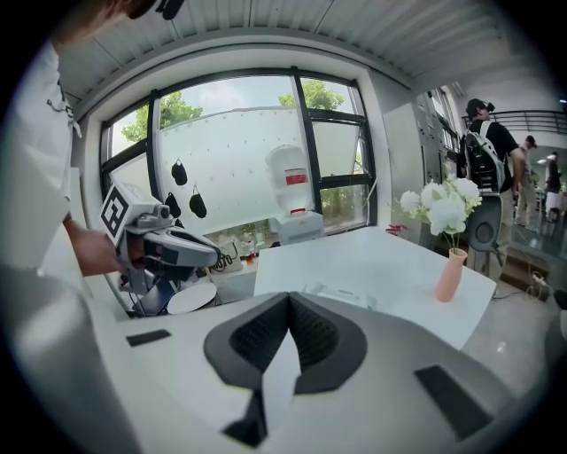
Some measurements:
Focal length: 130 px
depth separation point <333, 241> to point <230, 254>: 1.8 feet
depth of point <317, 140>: 4.7 feet
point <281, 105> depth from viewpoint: 4.0 feet
